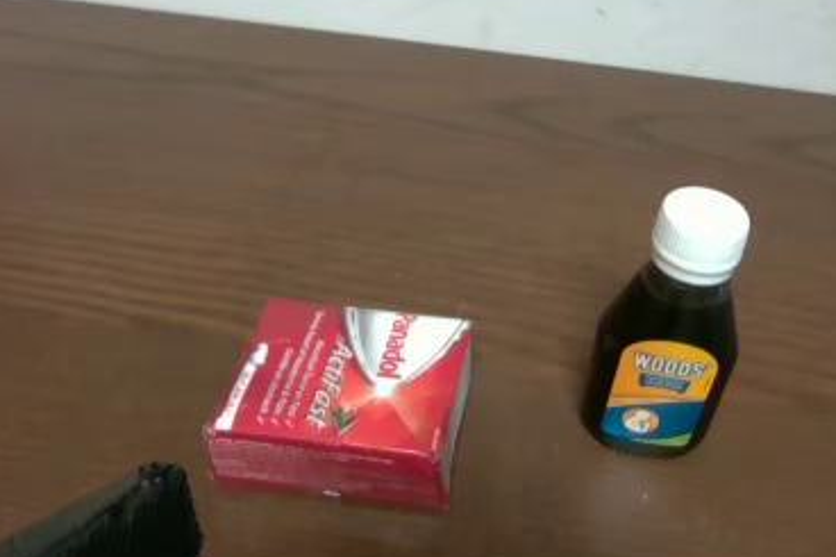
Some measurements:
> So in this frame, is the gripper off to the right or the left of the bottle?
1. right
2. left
2
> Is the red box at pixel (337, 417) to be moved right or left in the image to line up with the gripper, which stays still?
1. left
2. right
2
